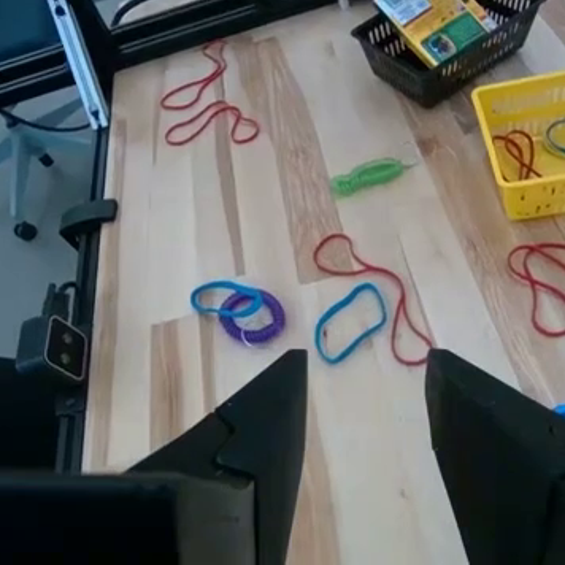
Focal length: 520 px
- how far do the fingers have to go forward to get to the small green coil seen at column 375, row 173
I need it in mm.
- The small green coil seen at column 375, row 173 is 381 mm ahead.
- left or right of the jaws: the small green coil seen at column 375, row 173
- The answer is right.
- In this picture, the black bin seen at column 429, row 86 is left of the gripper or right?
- Right!
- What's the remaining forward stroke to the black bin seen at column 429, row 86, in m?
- That'd be 0.42 m.
